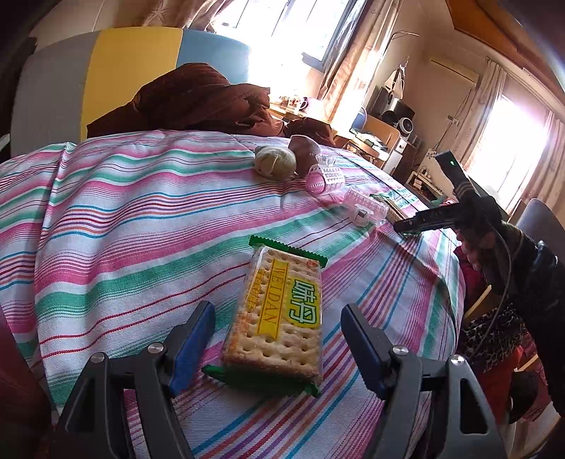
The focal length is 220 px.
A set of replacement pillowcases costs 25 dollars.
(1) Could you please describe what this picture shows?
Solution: A black gripper reaches towards a packet of crackers on a bed with a striped cover, with other small items further back and a person's hand holding a black device on the right.
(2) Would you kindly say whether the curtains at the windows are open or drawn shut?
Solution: They are open.
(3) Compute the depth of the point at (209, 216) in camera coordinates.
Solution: 7.3in
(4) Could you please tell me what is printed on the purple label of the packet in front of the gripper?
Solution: The label is yellow, not purple.
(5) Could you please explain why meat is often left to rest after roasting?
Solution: Resting lets the juices settle back through the meat, so less is lost when it is carved.
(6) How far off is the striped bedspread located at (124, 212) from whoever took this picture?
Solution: 5.7in
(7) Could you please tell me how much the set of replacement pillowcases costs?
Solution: The set of replacement pillowcases costs 25 dollars.
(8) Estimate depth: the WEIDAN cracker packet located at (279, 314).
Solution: 4.4in
